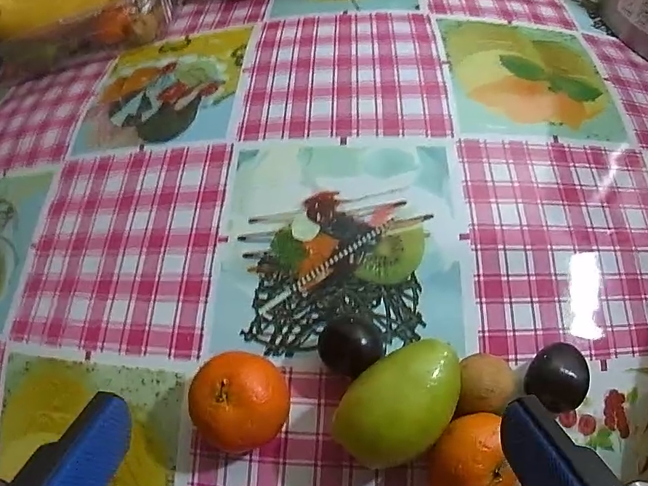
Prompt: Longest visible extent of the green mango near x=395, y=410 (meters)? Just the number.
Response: 0.05

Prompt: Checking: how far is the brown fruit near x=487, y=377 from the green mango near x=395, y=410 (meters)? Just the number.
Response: 0.04

